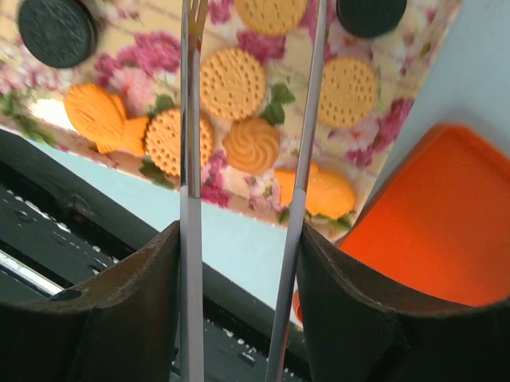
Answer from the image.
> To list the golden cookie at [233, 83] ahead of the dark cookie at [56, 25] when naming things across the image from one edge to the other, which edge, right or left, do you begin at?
right
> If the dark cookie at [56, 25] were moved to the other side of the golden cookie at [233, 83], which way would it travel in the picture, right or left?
right
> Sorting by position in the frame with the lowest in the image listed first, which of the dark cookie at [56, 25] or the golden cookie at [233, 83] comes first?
the golden cookie
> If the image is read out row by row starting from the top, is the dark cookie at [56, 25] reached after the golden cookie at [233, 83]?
no
